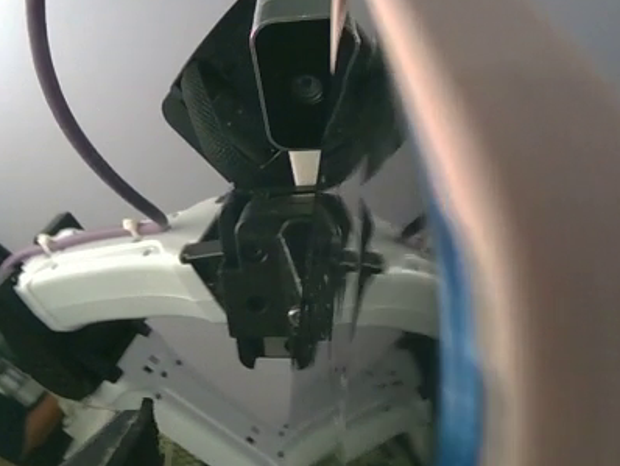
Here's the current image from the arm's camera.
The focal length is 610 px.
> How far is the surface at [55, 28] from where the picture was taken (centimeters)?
It's 66.2 centimeters away.
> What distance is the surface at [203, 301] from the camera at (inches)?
Estimated at 13.6 inches.
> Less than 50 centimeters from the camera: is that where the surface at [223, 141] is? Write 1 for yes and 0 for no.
1
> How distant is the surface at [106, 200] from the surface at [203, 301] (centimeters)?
Roughly 46.0 centimeters in a straight line.
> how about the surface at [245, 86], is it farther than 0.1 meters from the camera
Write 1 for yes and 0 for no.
1
